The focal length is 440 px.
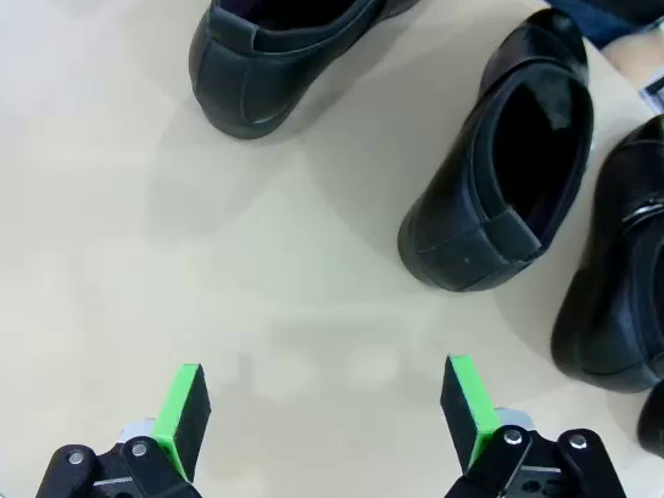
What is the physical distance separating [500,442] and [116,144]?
0.26 meters

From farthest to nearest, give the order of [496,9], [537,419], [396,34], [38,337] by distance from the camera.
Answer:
[496,9] → [396,34] → [537,419] → [38,337]

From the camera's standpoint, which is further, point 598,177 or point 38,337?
point 598,177

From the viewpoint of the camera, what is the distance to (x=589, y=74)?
33.2cm

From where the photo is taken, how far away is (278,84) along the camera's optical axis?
213mm

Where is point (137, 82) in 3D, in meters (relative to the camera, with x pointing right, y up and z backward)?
(-0.129, 0.111, -0.260)

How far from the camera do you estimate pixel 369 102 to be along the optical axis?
28.7 centimetres

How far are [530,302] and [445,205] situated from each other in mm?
125

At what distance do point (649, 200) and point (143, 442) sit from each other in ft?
1.03

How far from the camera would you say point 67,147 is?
0.25 m

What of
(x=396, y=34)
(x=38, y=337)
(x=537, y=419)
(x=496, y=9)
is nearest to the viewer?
(x=38, y=337)

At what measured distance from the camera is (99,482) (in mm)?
87

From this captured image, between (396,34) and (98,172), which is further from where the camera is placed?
(396,34)

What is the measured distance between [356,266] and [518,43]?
0.625ft

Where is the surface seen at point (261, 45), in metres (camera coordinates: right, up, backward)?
(-0.033, 0.095, -0.190)

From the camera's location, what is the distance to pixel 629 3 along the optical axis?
1.054 feet

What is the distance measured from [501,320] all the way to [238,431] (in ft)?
0.60

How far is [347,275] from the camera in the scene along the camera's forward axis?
0.27 m

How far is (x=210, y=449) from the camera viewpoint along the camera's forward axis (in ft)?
0.78

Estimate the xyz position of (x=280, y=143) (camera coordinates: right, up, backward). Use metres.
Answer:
(-0.032, 0.067, -0.272)

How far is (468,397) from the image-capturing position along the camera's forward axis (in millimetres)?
120

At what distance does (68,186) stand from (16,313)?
8.8cm

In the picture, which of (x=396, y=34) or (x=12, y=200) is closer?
(x=12, y=200)
